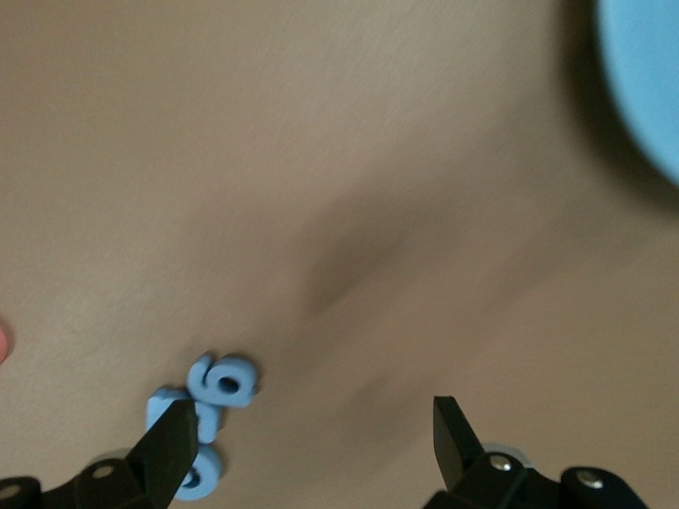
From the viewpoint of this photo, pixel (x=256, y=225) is 19.9 cm away.
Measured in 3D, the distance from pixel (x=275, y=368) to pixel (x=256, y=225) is 7.7 cm.
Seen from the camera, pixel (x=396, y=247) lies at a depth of 20.3 cm.
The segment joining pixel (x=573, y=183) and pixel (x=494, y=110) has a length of 5.3 cm.
